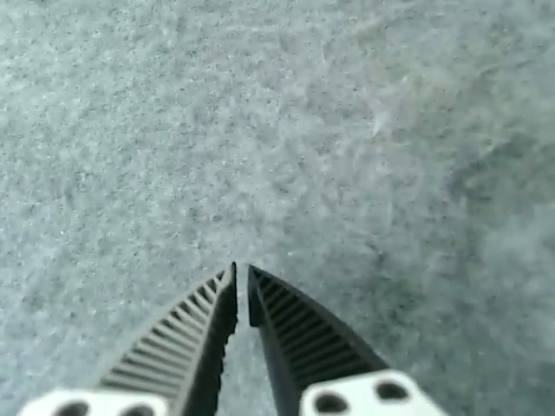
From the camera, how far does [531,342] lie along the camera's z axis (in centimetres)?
13.0

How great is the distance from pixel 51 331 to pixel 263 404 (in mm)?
94

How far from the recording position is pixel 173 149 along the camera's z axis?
0.590 feet

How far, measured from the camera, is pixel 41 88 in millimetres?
208

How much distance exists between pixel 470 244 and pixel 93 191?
161 mm

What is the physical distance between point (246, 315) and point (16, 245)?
11.5cm

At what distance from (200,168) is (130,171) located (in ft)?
0.113

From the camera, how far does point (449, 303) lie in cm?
13.8

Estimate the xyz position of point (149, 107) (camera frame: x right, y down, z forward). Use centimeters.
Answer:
(-6.1, -5.0, 19.0)

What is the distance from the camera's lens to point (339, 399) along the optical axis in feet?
0.236

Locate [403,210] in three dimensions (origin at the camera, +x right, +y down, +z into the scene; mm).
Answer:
(49, 0, 151)

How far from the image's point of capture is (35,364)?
0.161 metres

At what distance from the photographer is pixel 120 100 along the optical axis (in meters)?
0.195

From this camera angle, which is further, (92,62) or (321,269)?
(92,62)

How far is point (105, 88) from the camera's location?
199 millimetres

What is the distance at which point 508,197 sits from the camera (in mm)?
146

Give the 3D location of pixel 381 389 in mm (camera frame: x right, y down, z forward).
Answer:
(20, 34, 75)

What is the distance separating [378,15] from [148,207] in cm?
13.6

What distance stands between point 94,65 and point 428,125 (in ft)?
0.554
